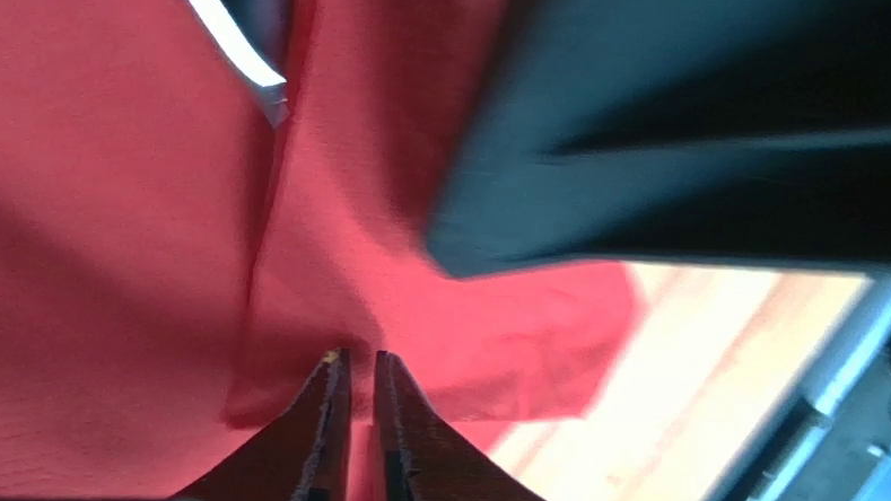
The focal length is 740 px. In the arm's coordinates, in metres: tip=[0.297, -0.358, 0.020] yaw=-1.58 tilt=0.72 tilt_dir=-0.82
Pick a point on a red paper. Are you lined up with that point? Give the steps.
Red paper: at (57, 200)
Going straight down, the gripper lands at: (342, 352)
Offset right in the picture ≈ -0.051 m
Offset up in the picture ≈ 0.043 m
Picture right, in the arm's axes = (cos(yaw), sin(yaw)) = (cos(-1.58), sin(-1.58)) = (-0.009, -1.000)
Picture up, in the arm's axes = (-sin(yaw), cos(yaw)) = (1.000, -0.009)
Move = offset right · picture right + offset up · picture up = -0.051 · (-0.009, -1.000) + 0.043 · (1.000, -0.009) = (0.043, 0.051) m
Goal = tip + move = (0.297, -0.358) + (0.043, 0.051) = (0.340, -0.307) m
Length of the move = √(0.043² + 0.051²) = 0.067 m
Lined up (within 0.02 m)? 0.067 ≥ 0.02, so no
